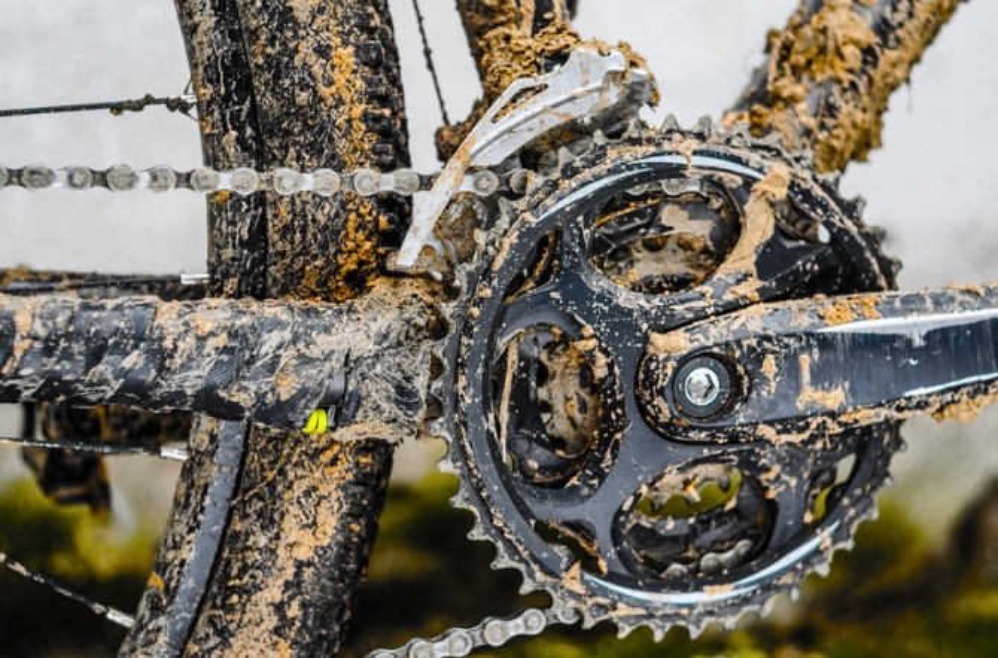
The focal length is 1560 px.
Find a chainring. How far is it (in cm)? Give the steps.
Position in the image: (584, 380)
Edges: (629, 630), (669, 125)
Apparent size = sqrt((669 - 629)^2 + (630 - 125)^2) = 507 px
Actual size: about 17.4 cm
Depth = focal length * actual size / apparent size = 1560 * 17.4 / 507 = 53.5 cm
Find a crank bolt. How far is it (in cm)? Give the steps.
Position in the image: (702, 387)
Edges: (688, 416), (715, 358)
Apparent size = sqrt((715 - 688)^2 + (416 - 358)^2) = 64 px
Actual size: about 2.2 cm
Depth = focal length * actual size / apparent size = 1560 * 2.2 / 64 = 53.6 cm
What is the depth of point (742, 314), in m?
0.525
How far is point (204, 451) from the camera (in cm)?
55.4
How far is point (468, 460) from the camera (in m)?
0.515
